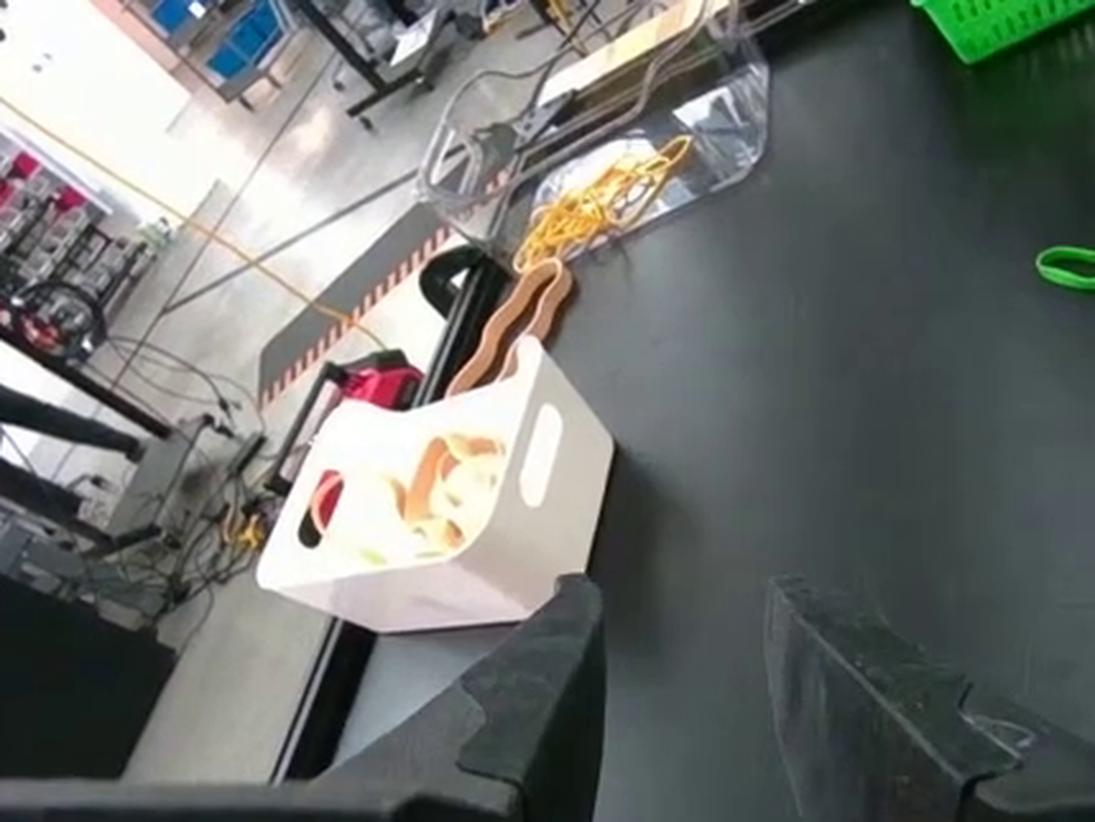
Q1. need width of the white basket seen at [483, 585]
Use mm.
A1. I'd say 225 millimetres.

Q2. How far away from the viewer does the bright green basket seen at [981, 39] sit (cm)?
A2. It's 46.7 centimetres away.

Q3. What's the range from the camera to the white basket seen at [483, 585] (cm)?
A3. About 41.0 centimetres from the camera.

